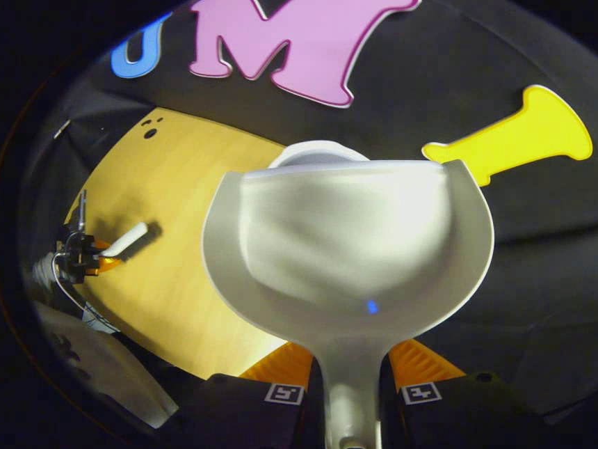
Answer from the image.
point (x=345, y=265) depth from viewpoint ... 159 mm
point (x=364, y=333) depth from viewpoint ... 111 mm
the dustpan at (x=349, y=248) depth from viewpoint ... 162 mm
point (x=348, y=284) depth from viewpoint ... 153 mm
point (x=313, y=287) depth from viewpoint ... 157 mm
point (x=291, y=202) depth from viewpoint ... 181 mm
